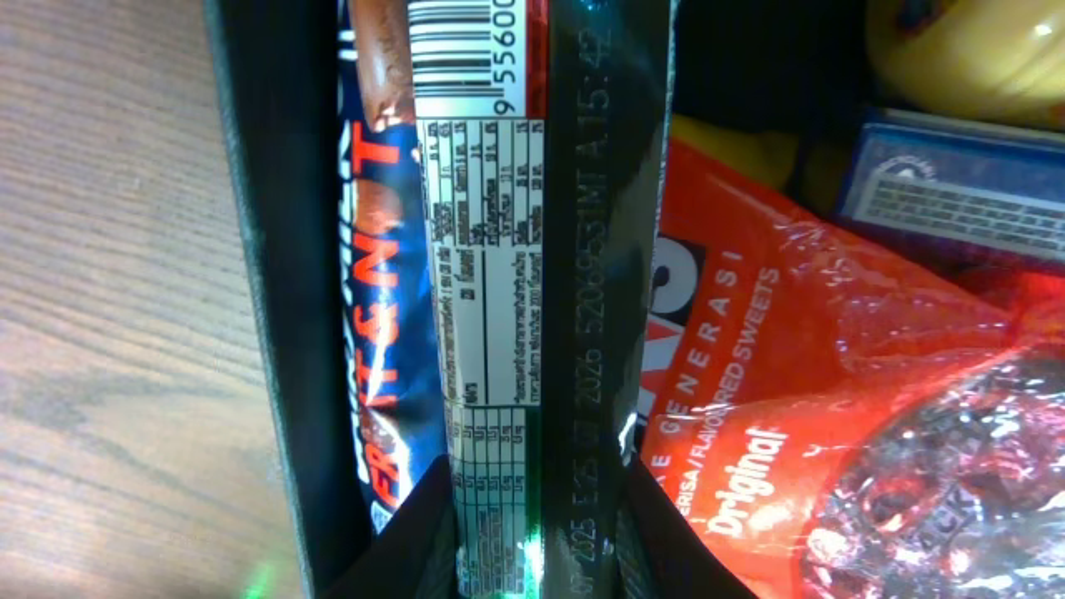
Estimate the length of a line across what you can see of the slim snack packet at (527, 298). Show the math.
Physical size ~ 2.6 cm
Opposite edges: (436, 298), (648, 298)
Apparent size = 648 - 436 = 212 px
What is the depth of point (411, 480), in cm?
9.9
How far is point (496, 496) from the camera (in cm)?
7.6
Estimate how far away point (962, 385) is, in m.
0.088
